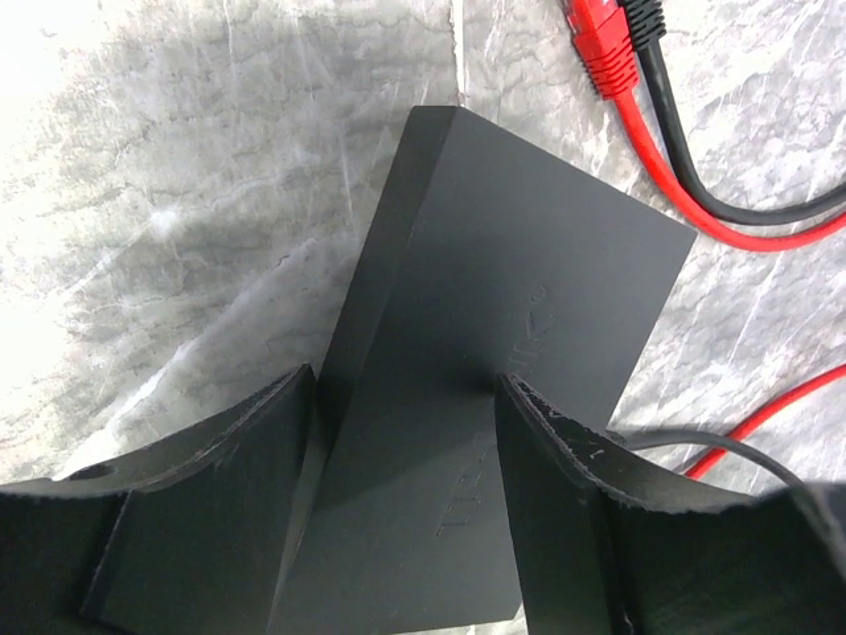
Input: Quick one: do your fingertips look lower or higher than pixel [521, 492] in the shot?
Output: higher
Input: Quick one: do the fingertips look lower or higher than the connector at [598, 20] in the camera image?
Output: lower
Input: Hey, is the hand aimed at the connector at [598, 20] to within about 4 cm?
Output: no
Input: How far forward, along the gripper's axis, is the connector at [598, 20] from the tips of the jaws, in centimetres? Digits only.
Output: 7.5
